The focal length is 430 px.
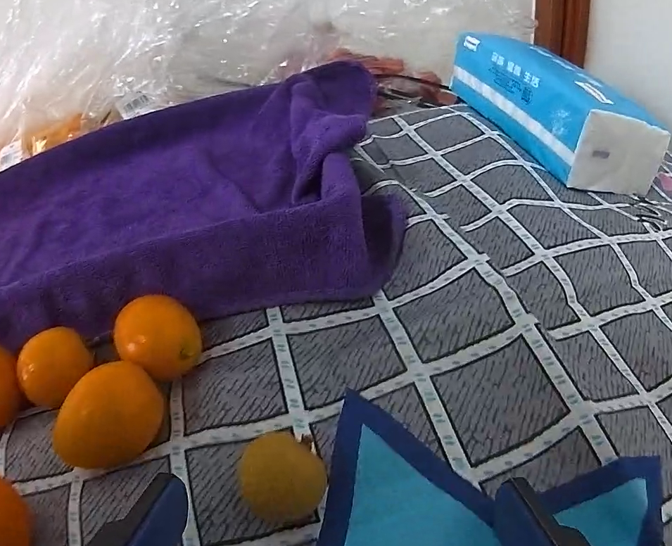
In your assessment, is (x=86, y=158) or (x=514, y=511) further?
(x=86, y=158)

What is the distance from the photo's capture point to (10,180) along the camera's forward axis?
290mm

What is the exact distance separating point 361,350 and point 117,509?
100 millimetres

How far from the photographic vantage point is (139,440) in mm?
119

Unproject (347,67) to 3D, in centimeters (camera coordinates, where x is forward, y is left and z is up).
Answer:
(31.6, -0.8, 16.3)

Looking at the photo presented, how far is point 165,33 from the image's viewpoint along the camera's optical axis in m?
0.313

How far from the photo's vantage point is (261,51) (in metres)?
0.334

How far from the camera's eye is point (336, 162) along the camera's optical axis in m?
0.194

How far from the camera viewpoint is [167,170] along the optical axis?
281mm

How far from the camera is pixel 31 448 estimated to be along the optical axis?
0.128 metres

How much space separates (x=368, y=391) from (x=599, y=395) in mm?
77

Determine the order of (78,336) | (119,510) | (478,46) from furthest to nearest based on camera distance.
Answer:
(478,46) > (78,336) > (119,510)

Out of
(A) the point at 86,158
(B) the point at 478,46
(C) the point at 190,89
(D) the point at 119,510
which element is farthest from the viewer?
(C) the point at 190,89

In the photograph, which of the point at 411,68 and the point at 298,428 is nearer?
the point at 298,428

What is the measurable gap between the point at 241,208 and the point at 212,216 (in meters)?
0.017

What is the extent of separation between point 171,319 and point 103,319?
0.141ft

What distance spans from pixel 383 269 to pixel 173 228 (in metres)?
0.117

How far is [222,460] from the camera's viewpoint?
0.121m

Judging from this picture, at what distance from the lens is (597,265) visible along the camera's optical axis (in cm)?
16.9

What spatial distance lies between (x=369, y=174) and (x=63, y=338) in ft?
0.572

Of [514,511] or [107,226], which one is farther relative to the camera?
[107,226]

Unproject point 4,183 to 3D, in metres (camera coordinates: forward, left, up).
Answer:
(0.289, 0.280, 0.095)

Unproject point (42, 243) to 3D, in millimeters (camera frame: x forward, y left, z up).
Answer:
(239, 191, 30)
